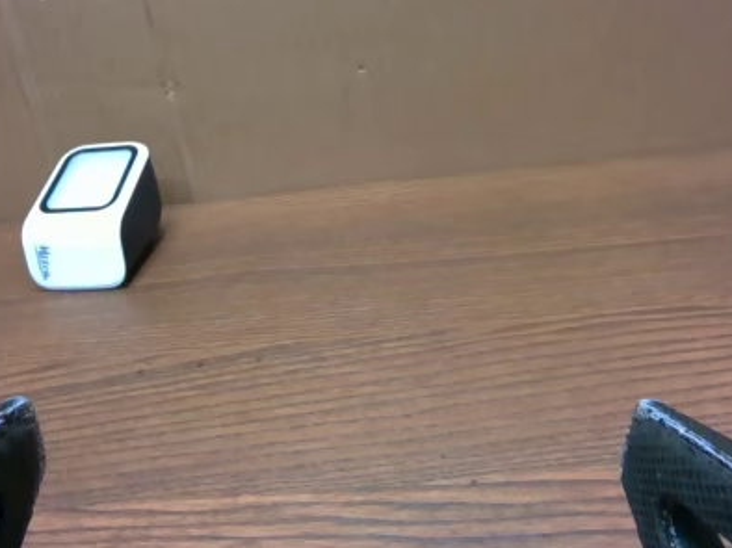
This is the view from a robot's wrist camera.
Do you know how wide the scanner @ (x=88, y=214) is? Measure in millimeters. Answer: 111 millimeters
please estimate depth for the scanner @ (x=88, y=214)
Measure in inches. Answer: 19.4 inches
